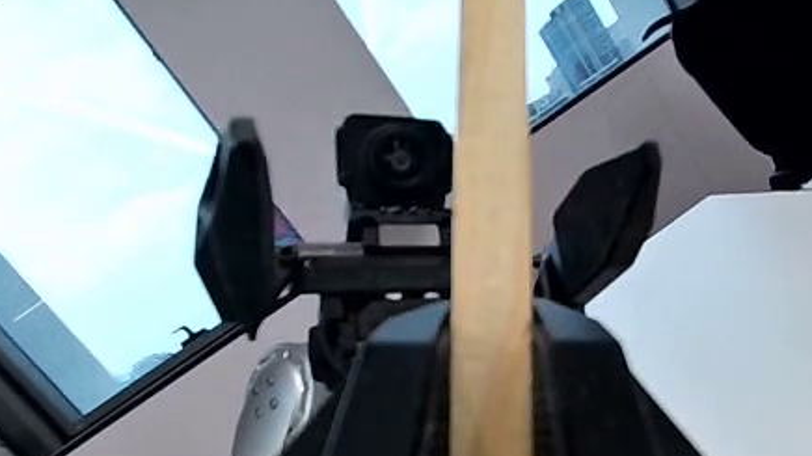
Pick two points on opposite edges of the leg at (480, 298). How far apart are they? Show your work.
Actual size ≈ 1.2 cm
Opposite edges: (451, 298), (531, 298)
Size in pixels = 531 − 451 = 80 px
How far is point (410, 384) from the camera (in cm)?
7.1
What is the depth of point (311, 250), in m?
0.212
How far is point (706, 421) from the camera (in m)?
0.426
